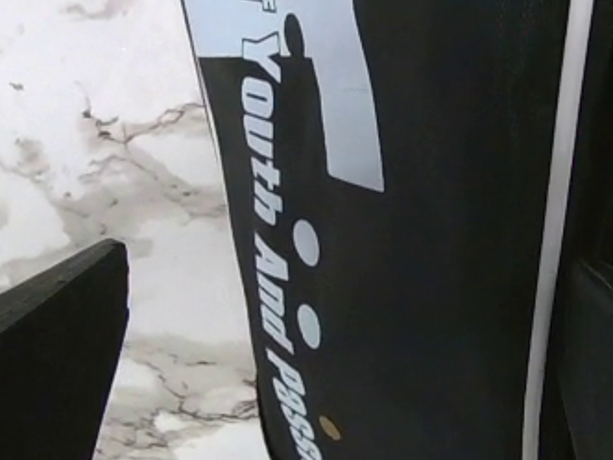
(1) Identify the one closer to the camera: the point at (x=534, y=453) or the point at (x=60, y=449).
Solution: point at (x=60, y=449)
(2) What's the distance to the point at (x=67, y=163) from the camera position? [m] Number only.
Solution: 0.290
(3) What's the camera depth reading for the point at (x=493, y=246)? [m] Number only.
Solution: 0.138
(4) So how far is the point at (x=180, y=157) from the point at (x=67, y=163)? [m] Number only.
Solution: 0.052
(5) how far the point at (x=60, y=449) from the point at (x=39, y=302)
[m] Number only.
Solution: 0.026
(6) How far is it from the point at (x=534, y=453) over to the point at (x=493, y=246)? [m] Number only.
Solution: 0.047
